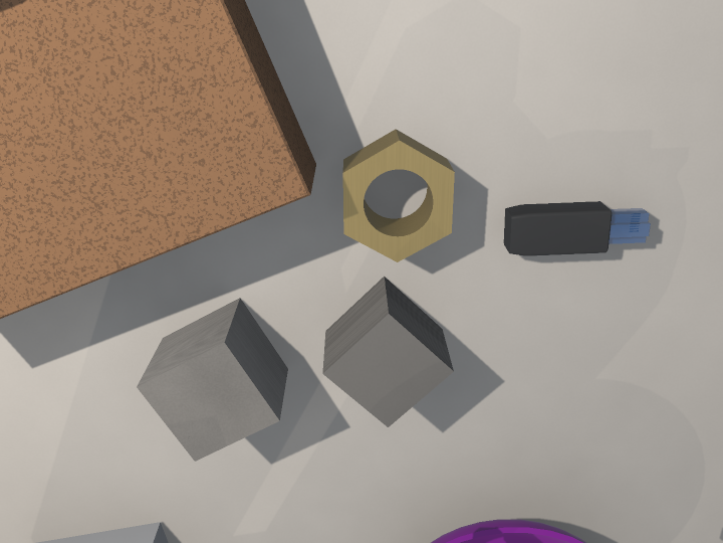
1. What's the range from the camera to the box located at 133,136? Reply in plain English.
Relative to the camera, the box located at 133,136 sits at a depth of 0.208 metres.
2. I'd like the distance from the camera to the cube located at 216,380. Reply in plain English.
From where the picture was taken, the cube located at 216,380 is about 0.247 metres away.
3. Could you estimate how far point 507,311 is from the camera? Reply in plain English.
The depth of point 507,311 is 0.280 metres.
